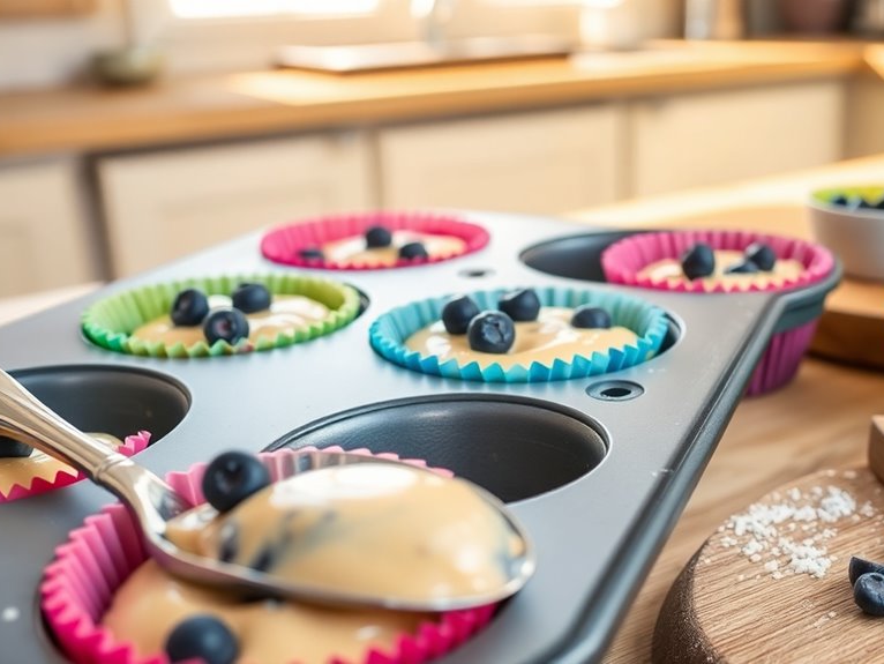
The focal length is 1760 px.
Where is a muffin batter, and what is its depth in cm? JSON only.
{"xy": [526, 342], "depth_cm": 44.8}
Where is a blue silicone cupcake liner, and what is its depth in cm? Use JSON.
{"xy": [532, 373], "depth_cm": 41.7}
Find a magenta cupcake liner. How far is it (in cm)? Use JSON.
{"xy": [681, 241], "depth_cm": 54.6}
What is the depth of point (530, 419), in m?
0.407
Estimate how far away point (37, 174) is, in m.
0.789
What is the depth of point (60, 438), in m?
0.357
